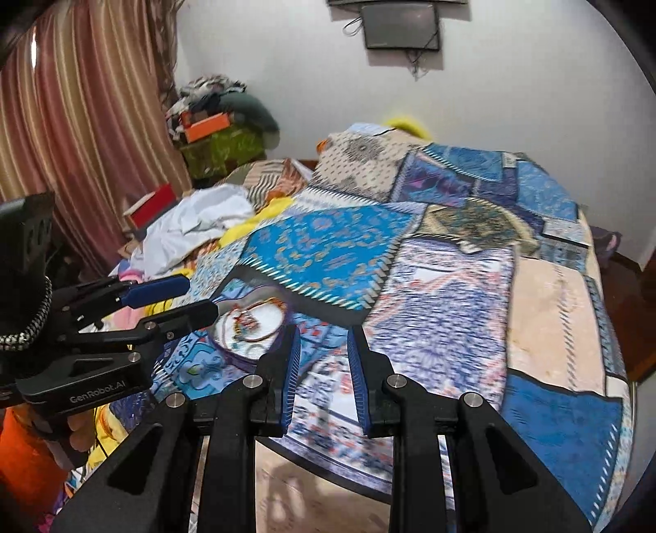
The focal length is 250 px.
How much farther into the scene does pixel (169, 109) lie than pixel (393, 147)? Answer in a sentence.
From the camera, pixel (169, 109) is more distant than pixel (393, 147) by 82.8 centimetres.
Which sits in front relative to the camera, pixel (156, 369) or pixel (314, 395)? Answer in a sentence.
Between pixel (314, 395) and pixel (156, 369), the nearer to the camera turns out to be pixel (314, 395).
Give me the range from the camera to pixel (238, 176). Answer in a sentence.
The estimated depth of pixel (238, 176) from the camera is 113.2 centimetres.
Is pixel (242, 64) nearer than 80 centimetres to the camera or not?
no
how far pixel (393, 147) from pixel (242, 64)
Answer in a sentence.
The vector from pixel (393, 147) to pixel (242, 64) has a length of 151.9 centimetres.
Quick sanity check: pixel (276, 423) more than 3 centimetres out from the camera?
yes
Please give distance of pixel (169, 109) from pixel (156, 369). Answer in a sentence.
Pixel (169, 109) and pixel (156, 369) sit about 207.2 centimetres from each other.
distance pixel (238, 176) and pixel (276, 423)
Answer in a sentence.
The vector from pixel (238, 176) to pixel (276, 423) has a length of 124.4 centimetres.
